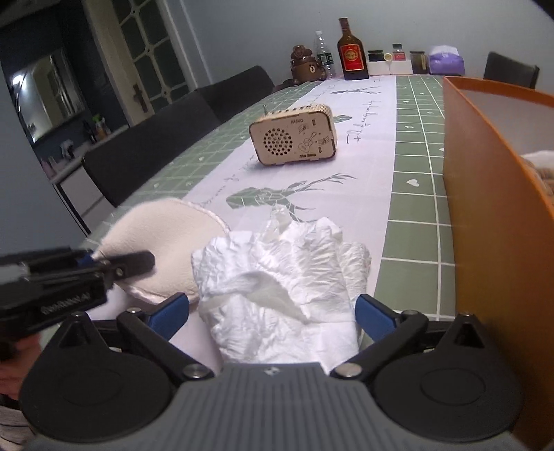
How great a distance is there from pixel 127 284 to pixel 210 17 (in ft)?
4.603

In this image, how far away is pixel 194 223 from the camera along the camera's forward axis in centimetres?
22.9

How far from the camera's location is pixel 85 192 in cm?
150.4

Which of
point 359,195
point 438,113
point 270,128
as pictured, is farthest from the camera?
point 438,113

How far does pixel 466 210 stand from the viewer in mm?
142

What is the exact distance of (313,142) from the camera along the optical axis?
334 millimetres

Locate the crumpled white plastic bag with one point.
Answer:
(280,278)

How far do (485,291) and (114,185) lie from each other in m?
0.605

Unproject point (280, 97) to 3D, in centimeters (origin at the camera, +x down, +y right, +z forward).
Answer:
(-46.8, 2.6, 81.0)

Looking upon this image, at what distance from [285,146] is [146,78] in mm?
1810

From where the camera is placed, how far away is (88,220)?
1.549m

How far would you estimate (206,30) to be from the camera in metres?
1.020

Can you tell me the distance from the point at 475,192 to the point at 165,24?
167.2cm

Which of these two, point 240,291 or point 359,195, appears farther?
point 359,195

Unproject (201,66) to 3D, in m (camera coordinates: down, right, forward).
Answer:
(-0.928, -0.397, 1.188)

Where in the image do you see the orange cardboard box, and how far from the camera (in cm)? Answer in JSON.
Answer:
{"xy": [485, 215], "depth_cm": 10.1}

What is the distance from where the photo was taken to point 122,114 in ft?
5.483

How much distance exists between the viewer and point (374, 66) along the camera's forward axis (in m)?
0.810

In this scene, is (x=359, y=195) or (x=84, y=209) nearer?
(x=359, y=195)
